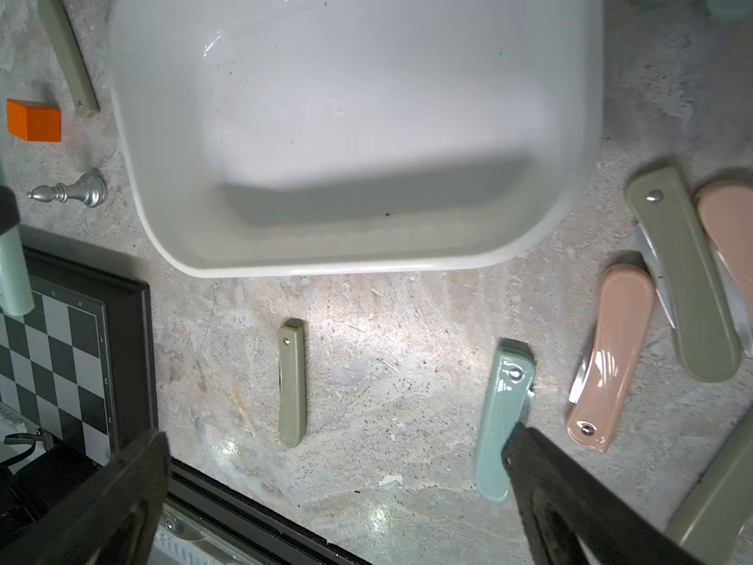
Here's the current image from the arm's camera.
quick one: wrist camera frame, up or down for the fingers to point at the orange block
up

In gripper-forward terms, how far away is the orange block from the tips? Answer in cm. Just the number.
26.0

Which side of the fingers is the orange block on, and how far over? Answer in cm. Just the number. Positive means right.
-26.3

